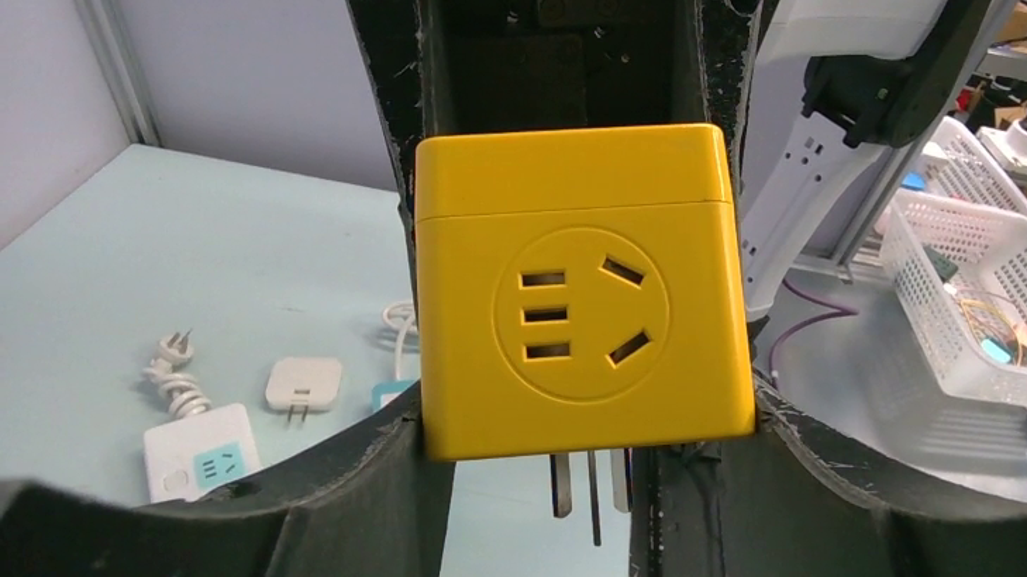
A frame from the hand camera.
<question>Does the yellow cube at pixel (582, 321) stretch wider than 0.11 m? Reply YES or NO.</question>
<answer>NO</answer>
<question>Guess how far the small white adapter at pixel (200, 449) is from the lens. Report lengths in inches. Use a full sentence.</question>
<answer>From where the picture was taken, the small white adapter at pixel (200, 449) is about 20 in away.</answer>
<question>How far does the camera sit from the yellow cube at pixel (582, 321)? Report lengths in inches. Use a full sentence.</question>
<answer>Looking through the camera, the yellow cube at pixel (582, 321) is about 4 in away.</answer>
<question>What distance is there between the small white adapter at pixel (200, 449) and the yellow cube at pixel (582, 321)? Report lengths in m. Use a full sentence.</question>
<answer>The distance from the small white adapter at pixel (200, 449) to the yellow cube at pixel (582, 321) is 0.54 m.</answer>
